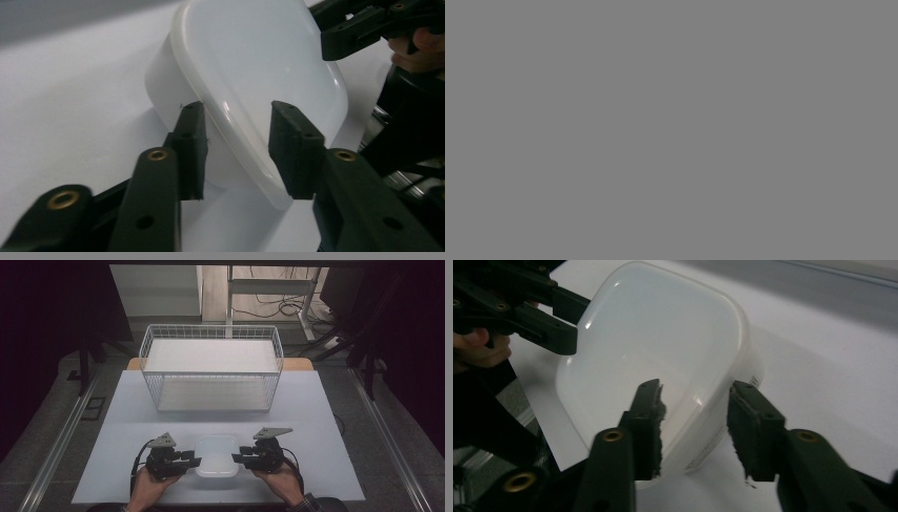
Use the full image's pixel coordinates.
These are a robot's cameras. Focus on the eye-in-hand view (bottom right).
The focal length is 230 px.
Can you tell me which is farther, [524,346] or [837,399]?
[524,346]

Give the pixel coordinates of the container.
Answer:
[663,349]

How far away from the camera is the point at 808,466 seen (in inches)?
2.20

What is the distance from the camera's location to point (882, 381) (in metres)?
0.15

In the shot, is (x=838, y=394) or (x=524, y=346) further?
(x=524, y=346)

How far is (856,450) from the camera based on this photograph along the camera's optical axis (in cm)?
14.0

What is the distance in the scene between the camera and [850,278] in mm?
201

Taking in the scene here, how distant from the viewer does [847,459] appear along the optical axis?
0.14 meters

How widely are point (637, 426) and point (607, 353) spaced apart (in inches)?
4.31

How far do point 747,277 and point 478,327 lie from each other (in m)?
0.24

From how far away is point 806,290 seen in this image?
21.3 cm

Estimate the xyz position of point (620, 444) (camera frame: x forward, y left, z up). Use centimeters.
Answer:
(6.4, 1.5, -1.6)

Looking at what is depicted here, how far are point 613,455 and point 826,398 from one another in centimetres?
16.0

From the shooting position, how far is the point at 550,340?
15.5 centimetres

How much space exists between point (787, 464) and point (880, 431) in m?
0.12

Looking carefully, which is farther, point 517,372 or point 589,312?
point 517,372

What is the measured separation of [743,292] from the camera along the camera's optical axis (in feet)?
0.78

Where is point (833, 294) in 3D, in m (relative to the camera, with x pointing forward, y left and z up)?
(0.201, -0.141, 0.081)
